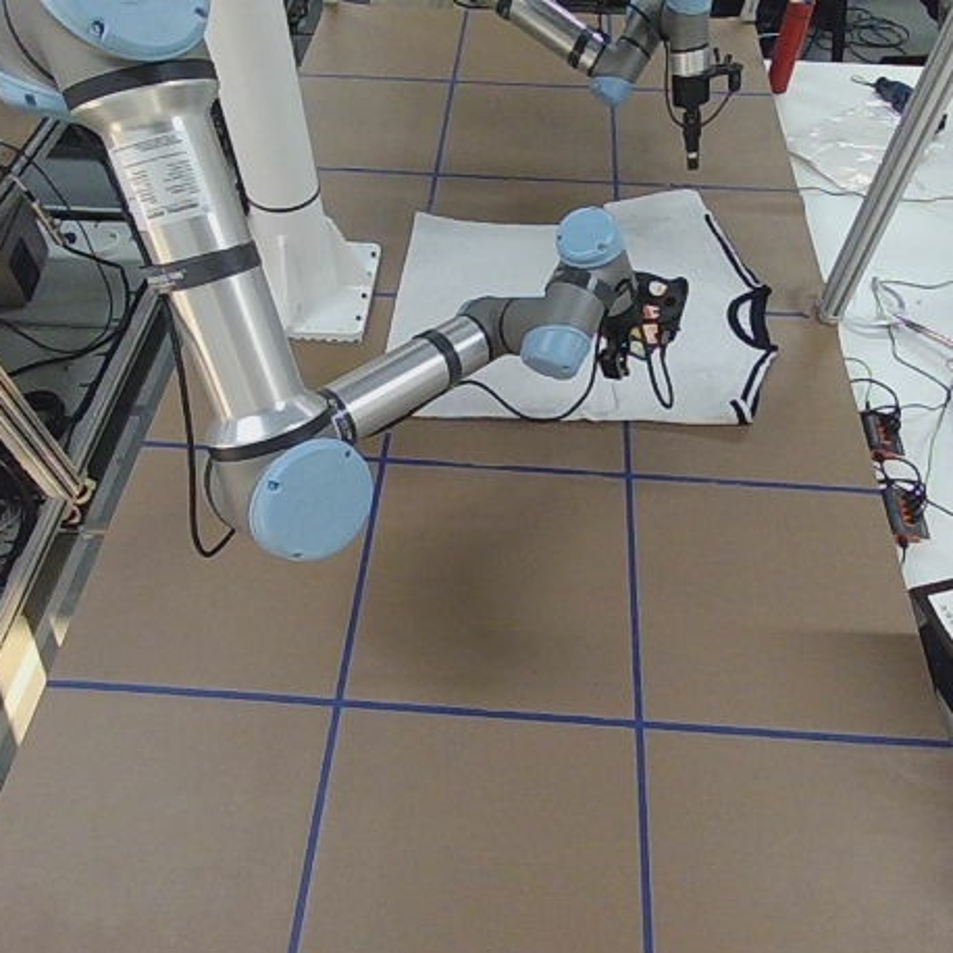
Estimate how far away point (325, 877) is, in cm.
90.5
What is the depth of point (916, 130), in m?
1.12
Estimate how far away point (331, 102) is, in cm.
188.0
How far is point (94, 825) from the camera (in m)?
0.94
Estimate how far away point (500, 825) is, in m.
0.94
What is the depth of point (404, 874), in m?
0.91
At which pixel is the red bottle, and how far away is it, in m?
(791, 34), 1.998 m
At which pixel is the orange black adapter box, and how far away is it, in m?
(881, 427), 1.384 m
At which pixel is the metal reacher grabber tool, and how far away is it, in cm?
(889, 304), 162.1 cm
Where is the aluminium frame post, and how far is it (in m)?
(951, 42), 1.028 m
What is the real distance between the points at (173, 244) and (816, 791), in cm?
94.0
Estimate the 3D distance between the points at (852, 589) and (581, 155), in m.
1.16
